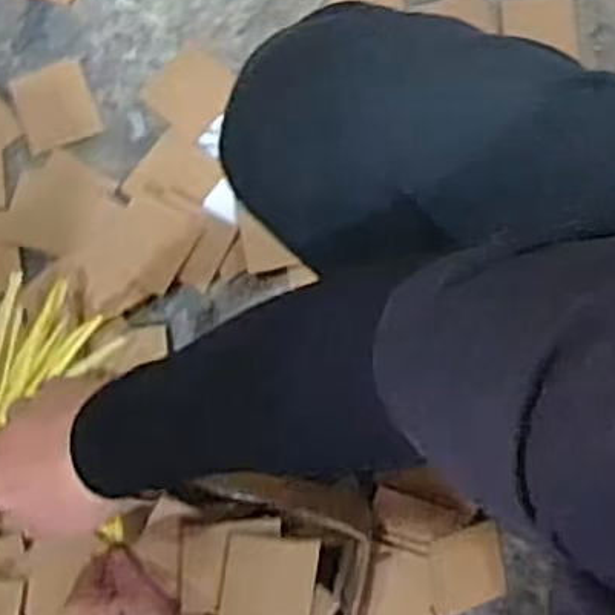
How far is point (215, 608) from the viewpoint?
0.71 m

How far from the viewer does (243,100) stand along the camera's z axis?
45.7 cm

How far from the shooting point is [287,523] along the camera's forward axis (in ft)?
2.35

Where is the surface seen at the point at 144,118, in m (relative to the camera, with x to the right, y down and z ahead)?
(-0.141, -0.166, 0.819)

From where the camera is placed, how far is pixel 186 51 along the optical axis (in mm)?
816

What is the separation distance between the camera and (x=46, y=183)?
2.707 feet

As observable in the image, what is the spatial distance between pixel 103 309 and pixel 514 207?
0.47 meters

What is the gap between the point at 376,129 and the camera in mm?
407

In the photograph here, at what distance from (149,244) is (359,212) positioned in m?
0.41

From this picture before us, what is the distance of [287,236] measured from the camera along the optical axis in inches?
18.60

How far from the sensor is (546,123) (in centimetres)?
40.7

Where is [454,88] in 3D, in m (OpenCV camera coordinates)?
(0.066, -0.098, 0.405)

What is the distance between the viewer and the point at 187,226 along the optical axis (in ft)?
2.65

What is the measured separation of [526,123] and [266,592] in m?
0.44

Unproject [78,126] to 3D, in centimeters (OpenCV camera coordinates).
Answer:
(-19.8, -15.9, 82.2)

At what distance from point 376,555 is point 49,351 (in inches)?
12.36
